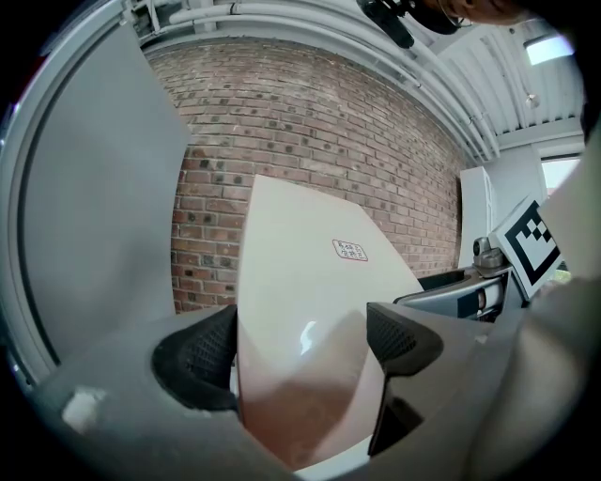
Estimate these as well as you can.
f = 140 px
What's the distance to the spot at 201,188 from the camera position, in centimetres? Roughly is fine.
Depth: 50 cm.
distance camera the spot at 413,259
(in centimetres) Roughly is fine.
Around 81 cm.
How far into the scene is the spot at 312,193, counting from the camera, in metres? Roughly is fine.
It's about 0.21 m away.
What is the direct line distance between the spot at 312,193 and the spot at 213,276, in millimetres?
Around 551 mm.
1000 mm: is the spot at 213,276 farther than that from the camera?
No.
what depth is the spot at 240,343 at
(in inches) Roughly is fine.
About 3 in.
